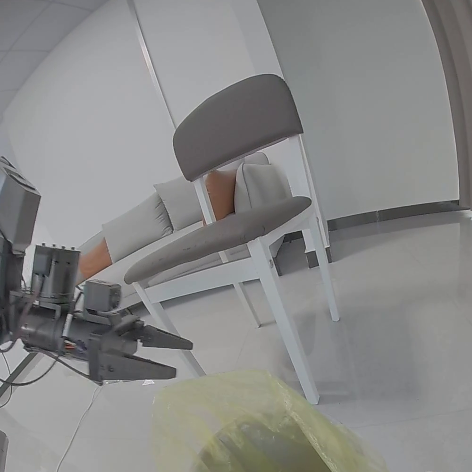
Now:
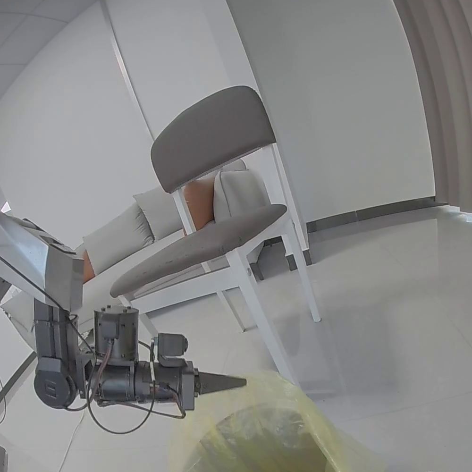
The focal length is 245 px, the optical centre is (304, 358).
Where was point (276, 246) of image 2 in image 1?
[296, 243]
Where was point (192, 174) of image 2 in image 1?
[215, 162]
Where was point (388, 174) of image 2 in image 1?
[412, 175]
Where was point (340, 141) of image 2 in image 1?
[364, 140]
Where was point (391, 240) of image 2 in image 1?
[413, 243]
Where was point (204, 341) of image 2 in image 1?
[218, 334]
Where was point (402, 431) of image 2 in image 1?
[419, 440]
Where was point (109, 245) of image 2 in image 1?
[128, 233]
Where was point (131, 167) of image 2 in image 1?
[153, 157]
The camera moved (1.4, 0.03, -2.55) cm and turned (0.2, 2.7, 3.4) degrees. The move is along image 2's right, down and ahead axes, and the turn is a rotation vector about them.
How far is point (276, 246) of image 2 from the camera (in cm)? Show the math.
Match in image 1: (296, 243)
Lens distortion: too large to triangulate
Estimated depth ≈ 191.6 cm
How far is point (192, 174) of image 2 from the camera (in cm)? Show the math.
Match in image 1: (215, 162)
Lens distortion: too large to triangulate
Estimated depth ≈ 58.3 cm
